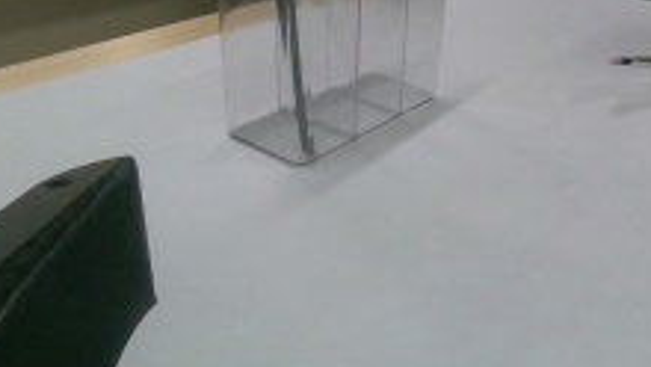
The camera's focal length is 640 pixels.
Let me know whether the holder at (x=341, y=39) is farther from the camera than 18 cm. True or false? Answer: true
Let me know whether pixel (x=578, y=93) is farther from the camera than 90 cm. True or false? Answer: false
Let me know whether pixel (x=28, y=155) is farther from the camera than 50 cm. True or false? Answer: false
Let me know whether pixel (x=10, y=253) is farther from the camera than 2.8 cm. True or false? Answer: true
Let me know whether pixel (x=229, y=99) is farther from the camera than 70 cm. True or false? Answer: false
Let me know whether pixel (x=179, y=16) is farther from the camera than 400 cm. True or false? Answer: false
